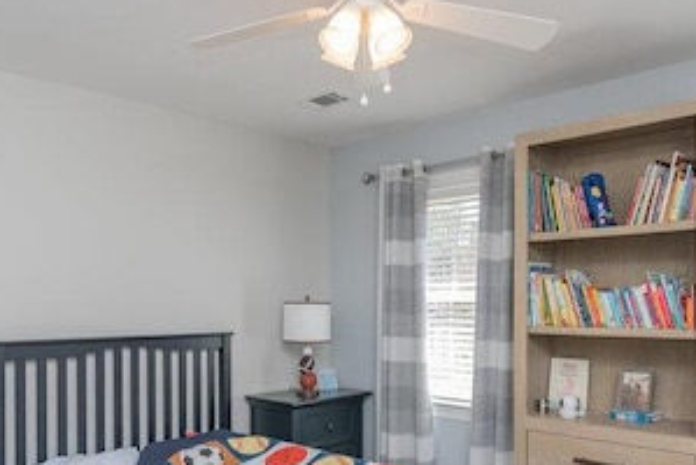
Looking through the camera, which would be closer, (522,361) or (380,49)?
(380,49)

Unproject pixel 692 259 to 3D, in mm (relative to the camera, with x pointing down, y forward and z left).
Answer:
(138, 3192, -1544)

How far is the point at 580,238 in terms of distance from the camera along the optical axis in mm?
3243

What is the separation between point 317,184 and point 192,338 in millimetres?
1465

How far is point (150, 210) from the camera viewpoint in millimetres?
3734

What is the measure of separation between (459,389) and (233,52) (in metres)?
2.23

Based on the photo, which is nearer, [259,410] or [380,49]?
[380,49]

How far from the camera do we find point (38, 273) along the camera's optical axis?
10.7ft

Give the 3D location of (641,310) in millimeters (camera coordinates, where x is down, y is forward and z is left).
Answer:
(358, 3087, -1287)

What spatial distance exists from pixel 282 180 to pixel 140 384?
1616mm

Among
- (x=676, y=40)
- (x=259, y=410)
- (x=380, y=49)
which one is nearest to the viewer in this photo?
(x=380, y=49)

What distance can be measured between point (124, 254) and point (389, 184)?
1.59 meters

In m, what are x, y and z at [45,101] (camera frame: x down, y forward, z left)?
(-0.61, 3.36, 1.46)

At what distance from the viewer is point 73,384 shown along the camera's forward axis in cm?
324

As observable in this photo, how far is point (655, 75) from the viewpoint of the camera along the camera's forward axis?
336 cm

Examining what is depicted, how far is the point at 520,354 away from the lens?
10.9ft

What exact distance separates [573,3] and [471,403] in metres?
2.13

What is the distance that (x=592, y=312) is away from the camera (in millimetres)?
3212

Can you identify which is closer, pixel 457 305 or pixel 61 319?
pixel 61 319

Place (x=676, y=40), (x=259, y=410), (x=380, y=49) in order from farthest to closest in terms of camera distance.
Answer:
(x=259, y=410), (x=676, y=40), (x=380, y=49)

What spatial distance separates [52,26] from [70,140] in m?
0.81

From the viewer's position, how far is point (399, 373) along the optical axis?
4024mm

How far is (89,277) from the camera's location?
3443 millimetres
